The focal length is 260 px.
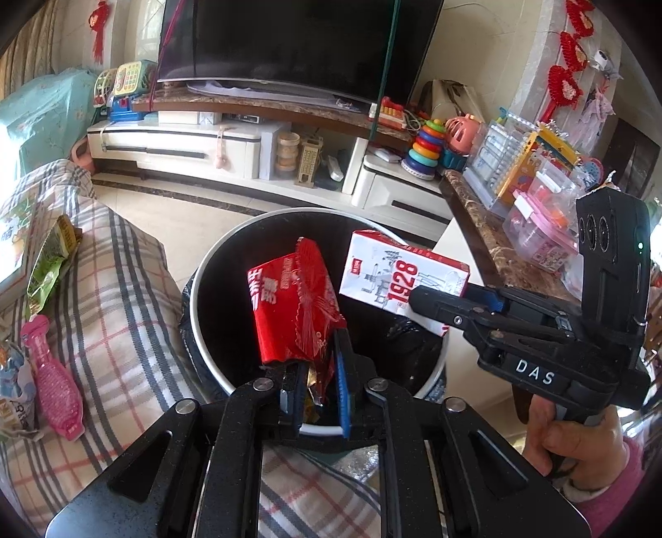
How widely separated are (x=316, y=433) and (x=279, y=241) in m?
0.181

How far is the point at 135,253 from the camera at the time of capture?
21.6 centimetres

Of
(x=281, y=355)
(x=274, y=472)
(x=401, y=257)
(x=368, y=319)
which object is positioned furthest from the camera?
(x=368, y=319)

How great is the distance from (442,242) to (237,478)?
0.828 m

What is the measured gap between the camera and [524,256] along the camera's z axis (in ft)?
1.323

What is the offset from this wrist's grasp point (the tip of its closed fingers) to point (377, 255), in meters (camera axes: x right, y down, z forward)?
(0.040, -0.046, 0.040)

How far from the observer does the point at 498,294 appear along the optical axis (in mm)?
151

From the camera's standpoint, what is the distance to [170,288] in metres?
0.224

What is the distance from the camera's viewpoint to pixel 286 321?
101 mm

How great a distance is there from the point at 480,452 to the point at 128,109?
5.202ft

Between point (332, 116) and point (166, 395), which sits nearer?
point (166, 395)

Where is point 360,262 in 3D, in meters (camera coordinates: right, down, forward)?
(0.029, -0.007, 0.177)

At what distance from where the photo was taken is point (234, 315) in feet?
0.701

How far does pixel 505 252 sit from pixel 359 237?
416 mm

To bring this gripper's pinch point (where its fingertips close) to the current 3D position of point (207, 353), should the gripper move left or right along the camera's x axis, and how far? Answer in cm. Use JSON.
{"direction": "left", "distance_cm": 6.7}

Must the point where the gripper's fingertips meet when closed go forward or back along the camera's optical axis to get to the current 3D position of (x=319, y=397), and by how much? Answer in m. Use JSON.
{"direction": "back", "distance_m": 0.024}

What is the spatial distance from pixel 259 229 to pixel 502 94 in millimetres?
1394

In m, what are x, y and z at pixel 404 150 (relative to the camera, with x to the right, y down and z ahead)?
(0.334, -0.470, 0.872)

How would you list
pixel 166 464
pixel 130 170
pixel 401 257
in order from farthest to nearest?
pixel 130 170
pixel 401 257
pixel 166 464

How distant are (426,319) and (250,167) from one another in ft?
3.258

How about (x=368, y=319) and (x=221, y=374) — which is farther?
(x=368, y=319)

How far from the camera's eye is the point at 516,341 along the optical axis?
0.086m

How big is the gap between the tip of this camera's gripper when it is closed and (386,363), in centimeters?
13.7

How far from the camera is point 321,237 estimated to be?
0.268 meters

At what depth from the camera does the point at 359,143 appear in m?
0.902

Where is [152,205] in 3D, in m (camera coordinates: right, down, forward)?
(-0.771, -0.310, 0.975)

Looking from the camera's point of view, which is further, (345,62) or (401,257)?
(345,62)
